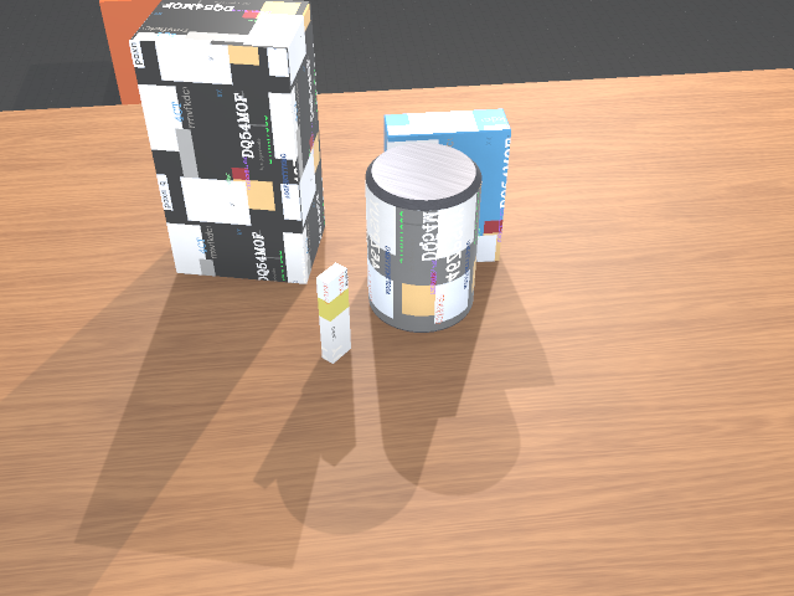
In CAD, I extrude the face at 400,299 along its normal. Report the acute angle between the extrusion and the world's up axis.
Around 90°.
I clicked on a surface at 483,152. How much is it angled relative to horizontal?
Around 90°.
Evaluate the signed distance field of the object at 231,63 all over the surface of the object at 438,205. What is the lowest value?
Around 47 mm.
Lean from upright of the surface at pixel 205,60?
Around 0°.
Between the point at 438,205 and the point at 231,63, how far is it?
Around 152 mm.
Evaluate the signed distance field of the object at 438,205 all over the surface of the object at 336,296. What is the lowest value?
Around 31 mm.
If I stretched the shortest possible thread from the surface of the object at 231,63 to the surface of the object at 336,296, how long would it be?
Around 67 mm.
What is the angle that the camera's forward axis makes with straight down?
Around 49°.
